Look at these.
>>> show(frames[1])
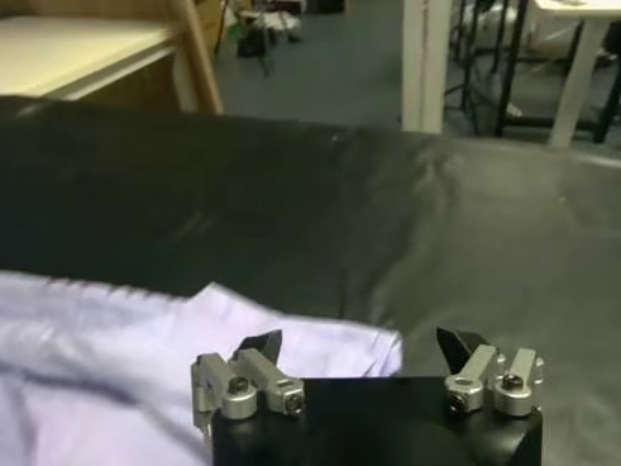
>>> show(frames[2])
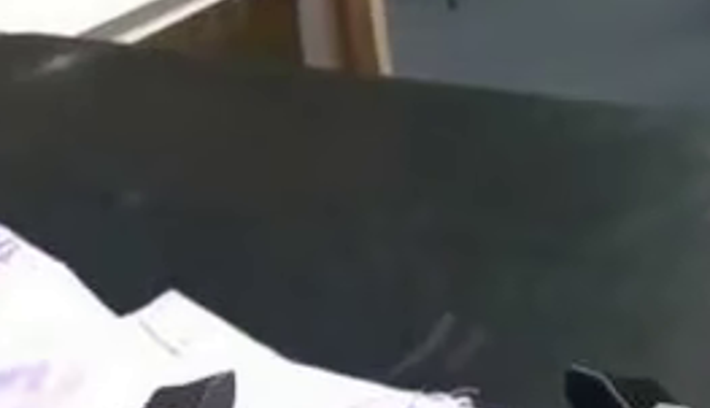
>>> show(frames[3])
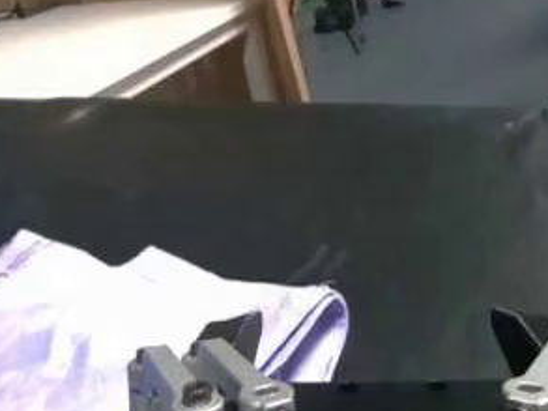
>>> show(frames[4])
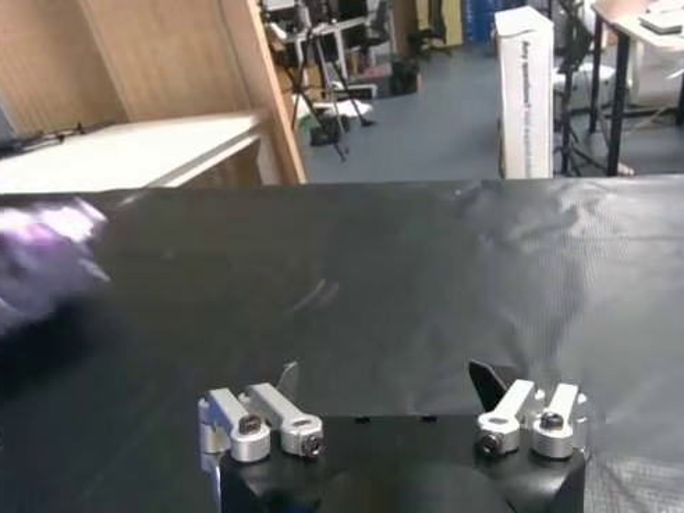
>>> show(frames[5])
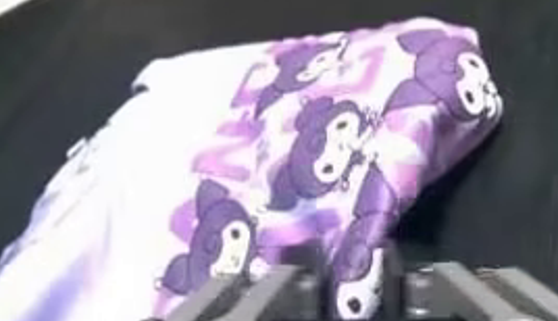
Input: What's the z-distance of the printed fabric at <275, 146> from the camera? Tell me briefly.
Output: Roughly 10.3in.
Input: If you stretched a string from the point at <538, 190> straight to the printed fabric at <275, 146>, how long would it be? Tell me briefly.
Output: The distance is about 3.8in.
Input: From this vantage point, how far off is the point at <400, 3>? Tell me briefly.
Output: Estimated at 13.7in.
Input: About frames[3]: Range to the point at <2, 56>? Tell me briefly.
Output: Estimated at 50.5in.
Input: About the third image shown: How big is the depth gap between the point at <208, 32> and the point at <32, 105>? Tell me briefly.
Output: 10.7in behind.
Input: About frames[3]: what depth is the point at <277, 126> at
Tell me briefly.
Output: Somewhere near 25.3in.
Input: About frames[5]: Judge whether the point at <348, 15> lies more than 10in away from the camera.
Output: Yes.
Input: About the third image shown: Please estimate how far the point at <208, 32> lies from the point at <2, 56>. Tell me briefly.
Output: Looks like 16.9in.
